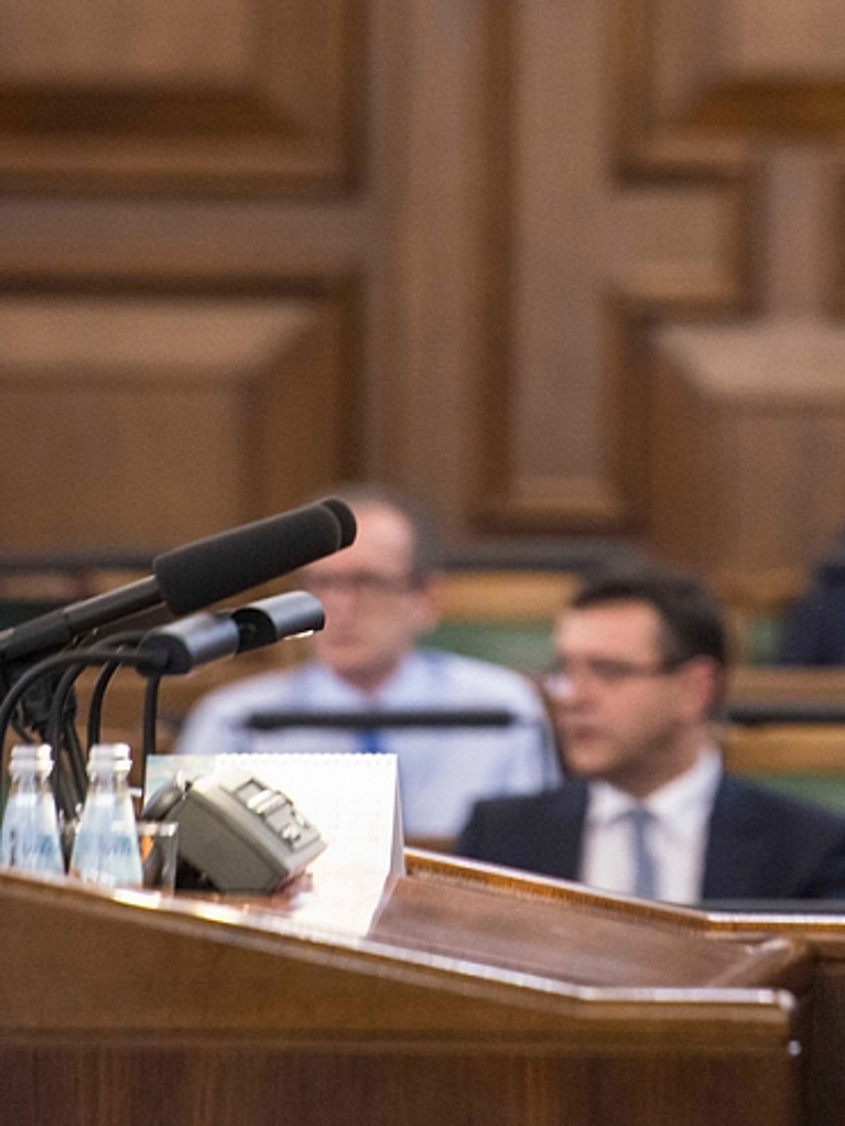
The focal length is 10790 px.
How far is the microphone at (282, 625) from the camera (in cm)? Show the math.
Edge pixels: (237, 630), (322, 607)
Real size across the view ≈ 7.4 cm
Size in the image = √((322 − 237)² + (630 − 607)²) = 88 px
Depth = focal length × real size ÷ size in the image = 10790 × 7.4 ÷ 88 = 907.3 cm
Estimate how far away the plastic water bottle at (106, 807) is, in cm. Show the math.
Edge pixels: (106, 743), (106, 885)
Real size across the view ≈ 11.7 cm
Size in the image = 885 − 743 = 142 px
Depth = focal length × real size ÷ size in the image = 10790 × 11.7 ÷ 142 = 889.0 cm
